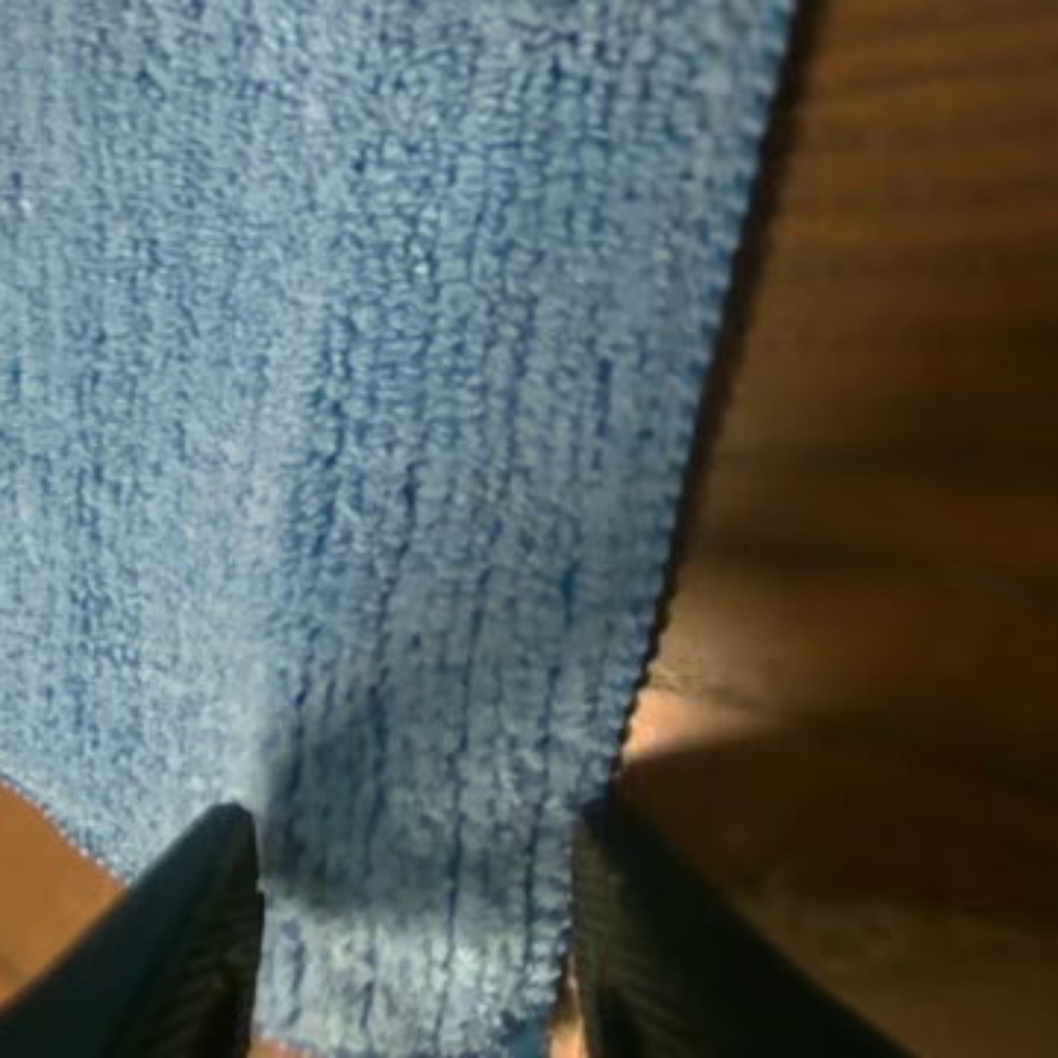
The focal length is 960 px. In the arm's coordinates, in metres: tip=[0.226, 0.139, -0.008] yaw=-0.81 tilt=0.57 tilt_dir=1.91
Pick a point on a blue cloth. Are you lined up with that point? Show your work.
Blue cloth: pixel (98, 342)
Spot straight below the gripper: (433, 852)
Gap right in the image ≈ -0.049 m
Gap up in the image ≈ 0.051 m
Image right, in the arm's axes = (cos(yaw), sin(yaw)) = (cos(-0.81), sin(-0.81)) = (0.689, -0.724)
Image up, in the arm's axes = (-sin(yaw), cos(yaw)) = (0.724, 0.689)
Move = gap right × image right + gap up × image up = -0.049 × (0.689, -0.724) + 0.051 × (0.724, 0.689) = (0.003, 0.071) m
Target = tip + move = (0.226, 0.139) + (0.003, 0.071) = (0.229, 0.210) m
Length of the move = √(0.003² + 0.071²) = 0.071 m
Lined up (within 0.02 m)? 0.071 ≥ 0.02, so no
